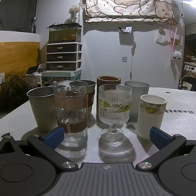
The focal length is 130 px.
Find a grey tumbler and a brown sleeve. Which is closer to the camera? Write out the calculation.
Grey tumbler: at (136, 99), depth ≈ 35.6 cm
Brown sleeve: at (71, 101), depth ≈ 24.8 cm
Depths: 24.8 < 35.6
Closer: brown sleeve
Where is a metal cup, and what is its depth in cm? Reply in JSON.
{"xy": [42, 107], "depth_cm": 26.9}
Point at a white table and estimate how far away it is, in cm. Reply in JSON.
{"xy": [194, 109], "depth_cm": 47.2}
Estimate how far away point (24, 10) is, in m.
0.985
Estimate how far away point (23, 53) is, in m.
1.084
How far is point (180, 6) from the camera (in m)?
1.017
